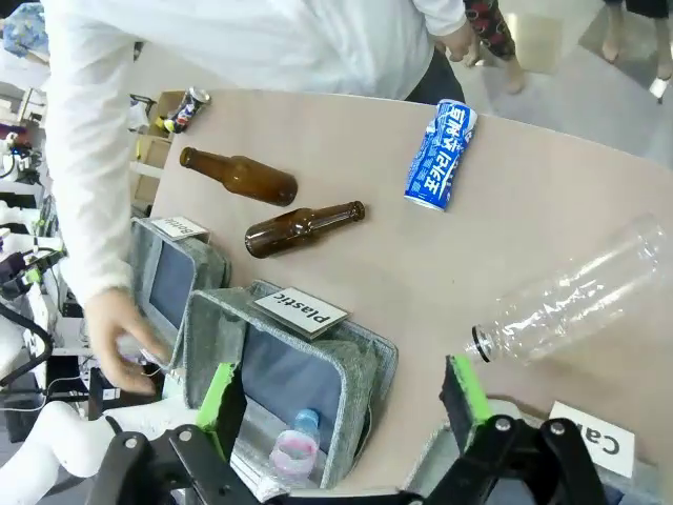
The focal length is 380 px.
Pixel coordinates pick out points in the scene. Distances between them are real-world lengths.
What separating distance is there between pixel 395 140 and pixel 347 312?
24.3cm

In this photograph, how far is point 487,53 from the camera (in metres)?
1.244

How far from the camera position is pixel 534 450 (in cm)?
9.2

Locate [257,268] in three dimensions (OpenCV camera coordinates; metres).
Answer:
(-0.132, 0.014, 0.616)

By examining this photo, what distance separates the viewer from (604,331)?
1.057ft

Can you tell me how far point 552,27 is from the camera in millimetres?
1088

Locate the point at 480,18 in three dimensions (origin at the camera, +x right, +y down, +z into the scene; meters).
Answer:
(0.419, -0.706, 0.881)

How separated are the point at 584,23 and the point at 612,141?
0.519 metres

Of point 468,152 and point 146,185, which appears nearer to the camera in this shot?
point 468,152

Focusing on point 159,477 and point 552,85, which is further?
point 552,85

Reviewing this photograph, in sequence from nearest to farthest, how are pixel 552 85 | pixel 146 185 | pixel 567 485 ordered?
pixel 567 485, pixel 552 85, pixel 146 185

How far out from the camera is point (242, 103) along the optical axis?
0.688 meters

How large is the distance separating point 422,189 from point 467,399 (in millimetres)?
318

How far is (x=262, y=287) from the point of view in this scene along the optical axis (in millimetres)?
597

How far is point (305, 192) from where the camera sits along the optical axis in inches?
22.48

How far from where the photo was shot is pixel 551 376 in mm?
350

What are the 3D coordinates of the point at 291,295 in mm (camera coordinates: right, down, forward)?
(-65, 51, 544)

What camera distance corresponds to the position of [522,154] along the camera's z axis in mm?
391

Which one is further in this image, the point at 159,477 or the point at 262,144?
the point at 262,144

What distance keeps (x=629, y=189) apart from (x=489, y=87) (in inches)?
44.16

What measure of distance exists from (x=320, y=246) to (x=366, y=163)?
0.448ft

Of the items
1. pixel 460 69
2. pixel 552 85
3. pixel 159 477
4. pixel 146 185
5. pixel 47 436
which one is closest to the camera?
pixel 159 477

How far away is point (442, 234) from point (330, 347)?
0.619ft
